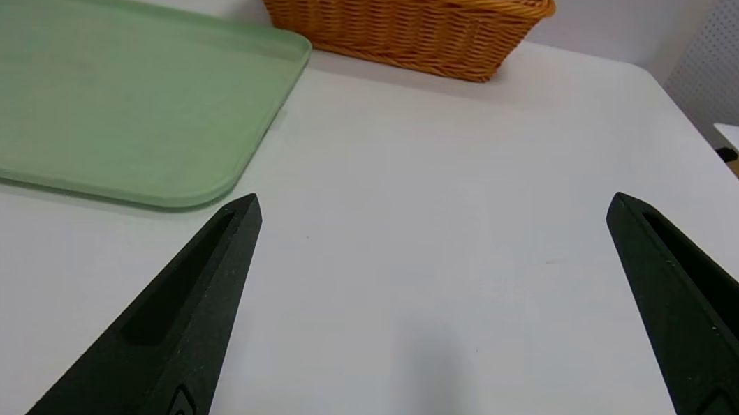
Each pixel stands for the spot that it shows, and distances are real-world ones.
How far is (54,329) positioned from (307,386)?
108 mm

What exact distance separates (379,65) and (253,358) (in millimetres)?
345

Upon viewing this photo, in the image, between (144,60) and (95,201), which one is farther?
(144,60)

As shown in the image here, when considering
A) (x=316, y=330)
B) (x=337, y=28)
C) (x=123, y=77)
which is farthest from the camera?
(x=337, y=28)

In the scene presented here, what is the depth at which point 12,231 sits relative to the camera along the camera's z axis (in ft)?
0.762

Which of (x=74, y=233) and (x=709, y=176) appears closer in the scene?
(x=74, y=233)

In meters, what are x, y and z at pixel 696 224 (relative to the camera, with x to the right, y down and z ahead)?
(0.243, 0.012, 0.324)

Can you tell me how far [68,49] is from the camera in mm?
389

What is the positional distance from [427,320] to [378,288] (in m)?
0.030

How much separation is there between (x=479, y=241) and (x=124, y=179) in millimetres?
211

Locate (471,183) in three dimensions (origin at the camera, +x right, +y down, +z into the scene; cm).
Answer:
(7.3, -1.7, 32.2)

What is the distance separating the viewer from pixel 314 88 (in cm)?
40.2

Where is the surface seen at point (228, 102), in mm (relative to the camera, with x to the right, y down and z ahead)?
(-107, -81, 359)

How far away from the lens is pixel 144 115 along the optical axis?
32.8 centimetres

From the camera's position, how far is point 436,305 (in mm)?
227

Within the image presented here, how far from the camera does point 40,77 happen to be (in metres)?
0.349

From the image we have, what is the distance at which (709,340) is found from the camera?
0.255 ft

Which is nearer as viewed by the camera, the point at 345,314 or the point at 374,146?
the point at 345,314

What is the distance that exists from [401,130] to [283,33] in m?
0.176

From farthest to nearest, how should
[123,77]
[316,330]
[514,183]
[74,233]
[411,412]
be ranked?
[123,77] → [514,183] → [74,233] → [316,330] → [411,412]

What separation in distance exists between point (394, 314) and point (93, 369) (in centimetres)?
16.0

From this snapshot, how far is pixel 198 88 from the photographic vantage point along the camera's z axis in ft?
1.215

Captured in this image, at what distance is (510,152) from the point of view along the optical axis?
1.200 feet
